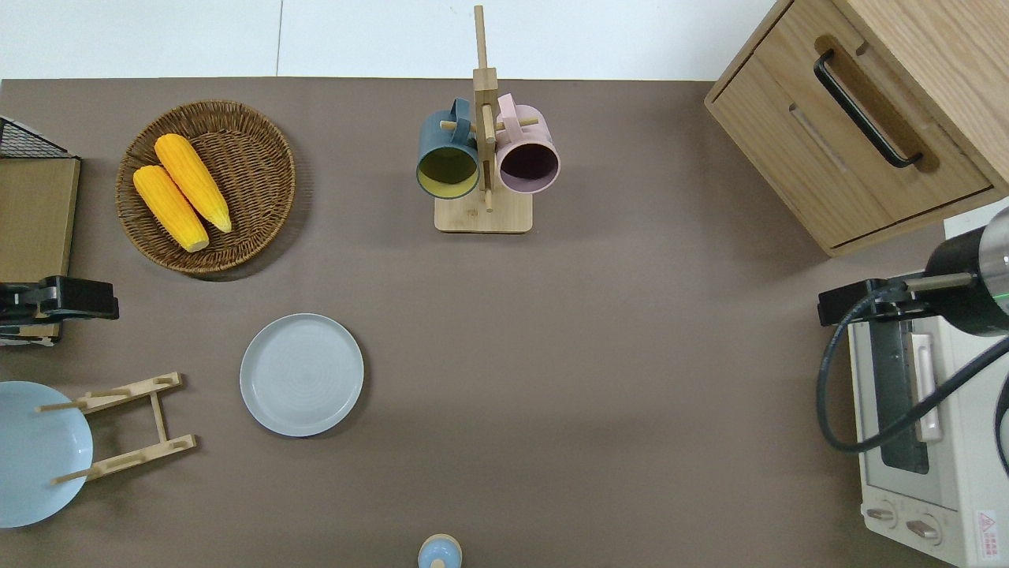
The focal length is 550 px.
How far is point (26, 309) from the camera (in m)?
0.42
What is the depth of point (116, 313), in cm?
51.4
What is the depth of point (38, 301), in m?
0.43
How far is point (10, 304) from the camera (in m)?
0.41
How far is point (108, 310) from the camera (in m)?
0.47
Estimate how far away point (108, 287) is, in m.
0.47
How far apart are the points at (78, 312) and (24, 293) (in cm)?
4.8
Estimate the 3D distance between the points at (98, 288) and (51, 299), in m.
0.04
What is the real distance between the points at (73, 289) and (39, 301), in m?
0.02
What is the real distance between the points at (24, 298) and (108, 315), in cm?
8.5
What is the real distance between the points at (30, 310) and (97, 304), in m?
0.05
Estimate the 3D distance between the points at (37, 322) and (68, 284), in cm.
4.6
